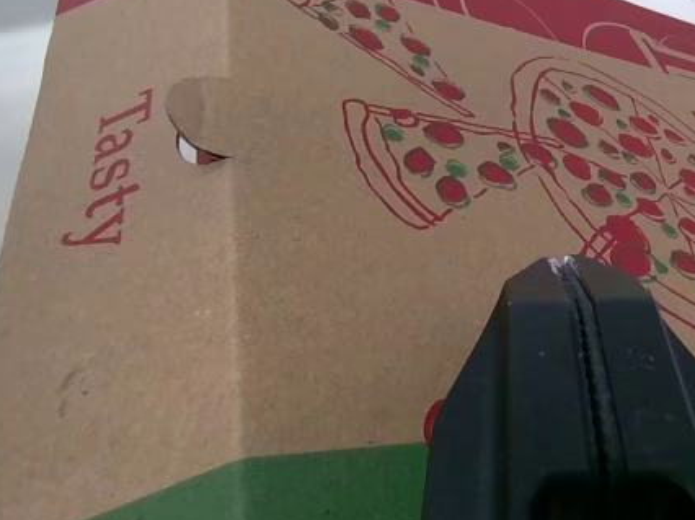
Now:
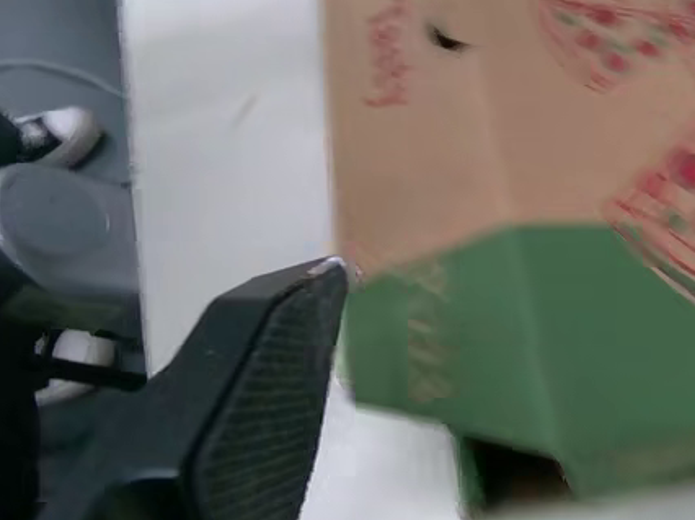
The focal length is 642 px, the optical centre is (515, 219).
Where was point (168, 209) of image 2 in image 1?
out of view
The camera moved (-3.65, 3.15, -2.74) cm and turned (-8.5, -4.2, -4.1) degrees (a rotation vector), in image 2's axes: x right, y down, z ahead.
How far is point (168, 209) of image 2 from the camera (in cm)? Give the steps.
In image 1: out of view, so can't triangulate
Depth by eye: about 25.0 cm
